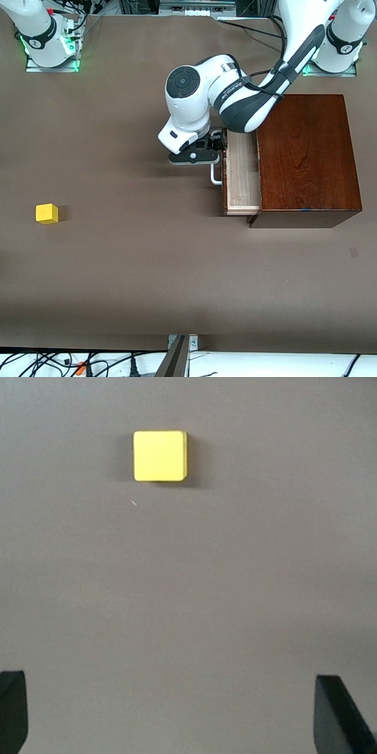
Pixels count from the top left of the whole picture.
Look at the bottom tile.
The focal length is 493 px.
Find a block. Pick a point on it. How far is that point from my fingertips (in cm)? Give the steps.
Where the fingertips would meet: at (175, 687), depth ≈ 16.4 cm
Block: at (160, 456), depth ≈ 48.8 cm
Forward = object depth − fingertip depth = 48.8 − 16.4 = 32.4 cm
Right of the fingertips ≈ -3.6 cm
Down from the fingertips ≈ -11.1 cm
Straight-line distance = √(forward² + right² + down²) = √(32.4² + (-3.6)² + (-11.1)²) = 34.4 cm
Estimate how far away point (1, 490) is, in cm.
55.4
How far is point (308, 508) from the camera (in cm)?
53.8
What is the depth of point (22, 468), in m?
0.550
